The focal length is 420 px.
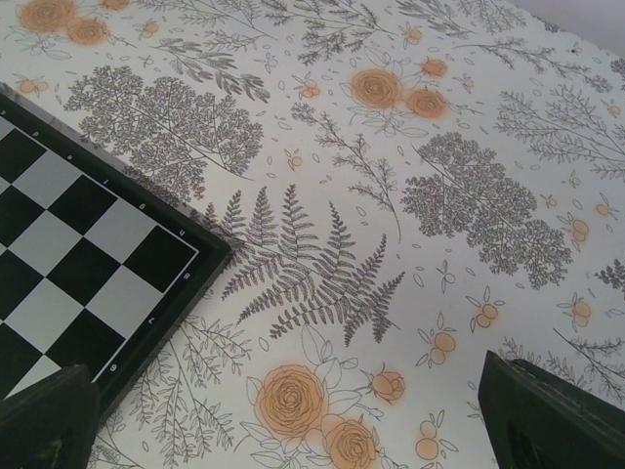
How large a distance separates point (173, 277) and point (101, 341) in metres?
0.052

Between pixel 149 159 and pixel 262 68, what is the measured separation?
116 millimetres

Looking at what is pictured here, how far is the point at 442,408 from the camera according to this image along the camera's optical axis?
0.245m

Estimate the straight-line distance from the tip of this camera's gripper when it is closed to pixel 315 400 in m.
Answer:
0.157

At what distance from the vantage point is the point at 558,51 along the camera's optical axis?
1.204 ft

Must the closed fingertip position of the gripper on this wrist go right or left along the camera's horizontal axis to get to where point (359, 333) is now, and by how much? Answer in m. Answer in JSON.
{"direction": "right", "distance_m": 0.032}

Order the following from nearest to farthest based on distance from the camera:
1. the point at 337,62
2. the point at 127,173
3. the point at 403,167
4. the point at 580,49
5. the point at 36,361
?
the point at 36,361 → the point at 127,173 → the point at 403,167 → the point at 337,62 → the point at 580,49

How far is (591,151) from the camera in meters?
0.328

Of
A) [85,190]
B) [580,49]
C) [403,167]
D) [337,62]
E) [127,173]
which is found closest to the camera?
[85,190]

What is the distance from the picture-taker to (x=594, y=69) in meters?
0.361

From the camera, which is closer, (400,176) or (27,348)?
(27,348)

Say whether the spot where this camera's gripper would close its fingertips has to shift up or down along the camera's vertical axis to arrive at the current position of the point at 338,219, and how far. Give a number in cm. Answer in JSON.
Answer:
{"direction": "up", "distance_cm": 4.5}

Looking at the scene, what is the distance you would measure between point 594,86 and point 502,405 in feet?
1.173

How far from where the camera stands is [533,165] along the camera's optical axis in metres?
0.318

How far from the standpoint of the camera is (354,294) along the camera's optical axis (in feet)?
0.875

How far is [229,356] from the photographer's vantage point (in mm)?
245

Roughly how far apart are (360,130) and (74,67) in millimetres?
228

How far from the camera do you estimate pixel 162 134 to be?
30.0 cm

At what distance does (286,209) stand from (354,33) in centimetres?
17.5

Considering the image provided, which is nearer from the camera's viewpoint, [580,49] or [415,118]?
[415,118]

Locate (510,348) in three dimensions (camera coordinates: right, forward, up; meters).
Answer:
(0.121, 0.263, -0.070)

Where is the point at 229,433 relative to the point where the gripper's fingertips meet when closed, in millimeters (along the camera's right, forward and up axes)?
(-43, 134, -76)

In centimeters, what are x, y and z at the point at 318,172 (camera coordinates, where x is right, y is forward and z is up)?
(0.4, 29.9, 4.4)

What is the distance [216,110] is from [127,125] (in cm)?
6.6

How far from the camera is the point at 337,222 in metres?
0.285

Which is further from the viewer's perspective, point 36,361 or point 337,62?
point 337,62

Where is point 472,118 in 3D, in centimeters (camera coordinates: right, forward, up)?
(12.3, 33.1, 8.9)
